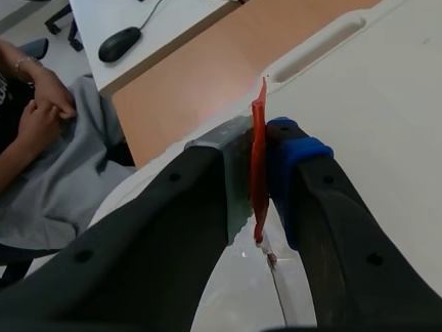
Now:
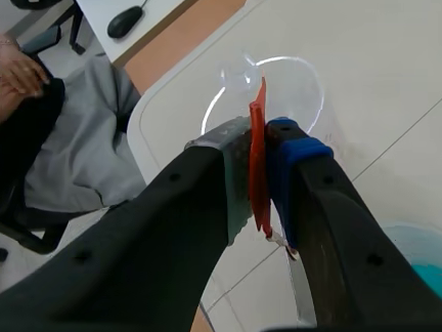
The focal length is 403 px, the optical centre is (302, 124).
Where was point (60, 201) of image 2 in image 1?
[24, 237]
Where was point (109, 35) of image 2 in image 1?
[100, 58]
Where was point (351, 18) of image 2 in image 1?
[404, 142]
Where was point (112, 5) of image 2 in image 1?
[109, 21]
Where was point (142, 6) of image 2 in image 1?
[141, 28]
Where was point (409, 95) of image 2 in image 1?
out of view
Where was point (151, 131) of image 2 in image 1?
hidden
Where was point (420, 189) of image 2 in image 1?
out of view
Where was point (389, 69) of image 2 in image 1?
out of view
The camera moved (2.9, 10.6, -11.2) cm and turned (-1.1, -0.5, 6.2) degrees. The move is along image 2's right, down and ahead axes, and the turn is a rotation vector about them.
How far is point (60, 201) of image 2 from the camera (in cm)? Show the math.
Match in image 1: (24, 237)
Lens distortion: too large to triangulate
Depth ≈ 101.7 cm
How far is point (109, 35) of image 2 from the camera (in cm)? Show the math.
Match in image 1: (100, 58)
Lens distortion: small
Without the rotation = (100, 58) rotated by (1.1, 0.5, -6.2) degrees = (97, 72)
Shift in y = 72 - 35 = 37 px
Pixels from centre = 72 - 124 = -52 px
Depth = (focal length × move down - pixels from centre × move ahead) / shift = (403 × 10.6 - (-52) × (-11.2)) / 37 = (4271.8 - 582.4) / 37 = 3689.4 / 37 = 99.7 cm
